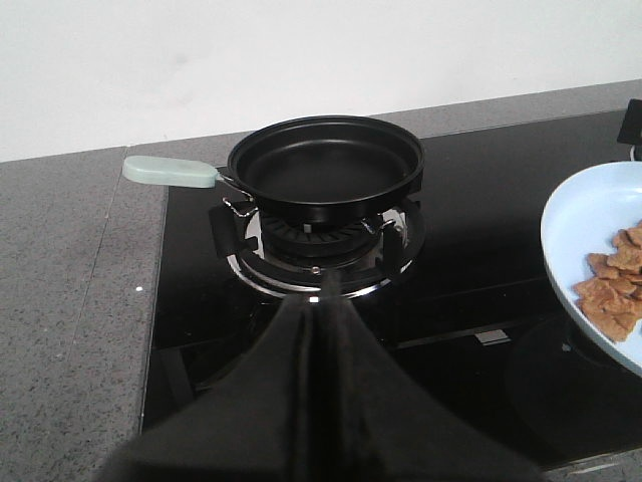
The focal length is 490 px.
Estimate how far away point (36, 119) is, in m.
0.614
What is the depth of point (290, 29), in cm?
61.5
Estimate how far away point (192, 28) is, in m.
0.591
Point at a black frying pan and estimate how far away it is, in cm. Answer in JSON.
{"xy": [326, 171], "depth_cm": 44.7}
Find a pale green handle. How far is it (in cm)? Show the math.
Location: (169, 172)
Edge pixels: (123, 168), (220, 176)
Size in pixels = √((220 − 123)² + (176 − 168)²) = 97 px
True size ≈ 6.5 cm
Depth = focal length × true size / size in pixels = 490 × 6.5 / 97 = 32.8 cm
